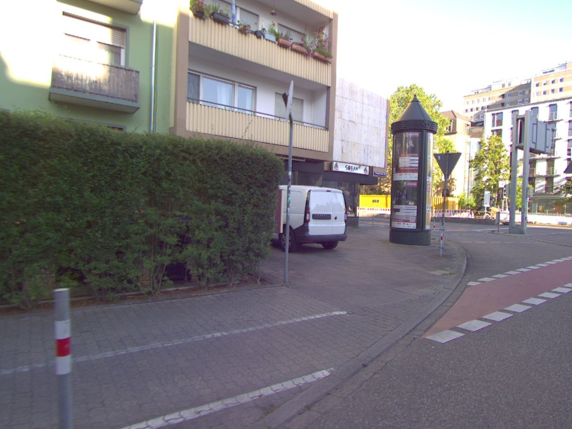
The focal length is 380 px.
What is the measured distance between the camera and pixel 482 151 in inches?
2146

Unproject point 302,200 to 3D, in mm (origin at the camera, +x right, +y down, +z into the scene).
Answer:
(453, -357, 10309)

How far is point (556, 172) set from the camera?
187 feet

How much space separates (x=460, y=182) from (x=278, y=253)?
6490 cm

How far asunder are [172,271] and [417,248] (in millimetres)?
8287

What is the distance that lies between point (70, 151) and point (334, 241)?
783 cm

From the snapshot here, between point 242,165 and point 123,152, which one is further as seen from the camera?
point 242,165

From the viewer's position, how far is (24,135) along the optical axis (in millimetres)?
4768

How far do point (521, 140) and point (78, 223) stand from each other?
24673 mm

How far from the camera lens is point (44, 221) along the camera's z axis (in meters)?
4.95

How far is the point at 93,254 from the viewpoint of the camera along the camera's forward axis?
5.37 metres

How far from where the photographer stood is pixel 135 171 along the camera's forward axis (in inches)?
217

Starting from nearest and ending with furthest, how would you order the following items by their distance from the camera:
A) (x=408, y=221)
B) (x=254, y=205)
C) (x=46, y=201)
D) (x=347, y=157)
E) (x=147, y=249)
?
(x=46, y=201), (x=147, y=249), (x=254, y=205), (x=408, y=221), (x=347, y=157)

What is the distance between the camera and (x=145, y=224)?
237 inches

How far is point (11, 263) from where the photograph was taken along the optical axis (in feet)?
16.2

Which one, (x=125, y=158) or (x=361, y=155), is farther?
(x=361, y=155)

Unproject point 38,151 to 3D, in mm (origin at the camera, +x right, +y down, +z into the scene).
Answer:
(-3047, -749, 4860)

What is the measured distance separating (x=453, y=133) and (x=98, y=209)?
70136 mm

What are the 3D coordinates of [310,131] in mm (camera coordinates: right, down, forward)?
(1005, -3291, 15762)

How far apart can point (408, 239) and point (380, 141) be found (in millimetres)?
10810

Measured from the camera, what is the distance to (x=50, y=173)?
5023 mm

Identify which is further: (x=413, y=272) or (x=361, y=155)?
(x=361, y=155)

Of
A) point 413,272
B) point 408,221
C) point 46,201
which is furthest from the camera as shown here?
point 408,221
